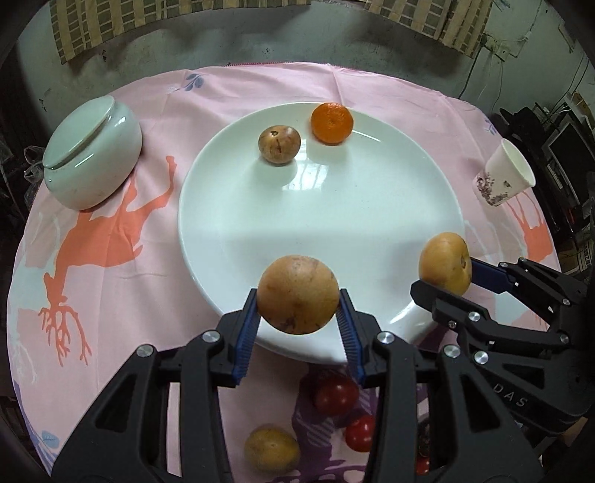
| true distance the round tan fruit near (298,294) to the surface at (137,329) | 0.145 meters |
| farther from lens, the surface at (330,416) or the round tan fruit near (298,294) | the surface at (330,416) |
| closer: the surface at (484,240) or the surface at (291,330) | the surface at (291,330) |
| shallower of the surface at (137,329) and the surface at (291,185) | the surface at (137,329) |
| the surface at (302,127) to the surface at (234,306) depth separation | 0.093 meters |
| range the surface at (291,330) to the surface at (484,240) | 0.260 meters |
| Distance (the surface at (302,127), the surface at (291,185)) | 0.077 meters |
